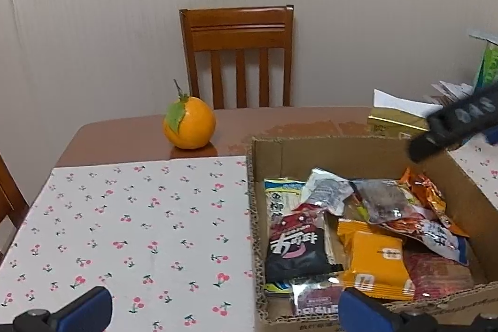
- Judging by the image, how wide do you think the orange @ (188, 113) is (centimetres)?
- It measures about 7.4 centimetres.
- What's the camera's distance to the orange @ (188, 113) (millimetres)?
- Somewhere near 496 millimetres.
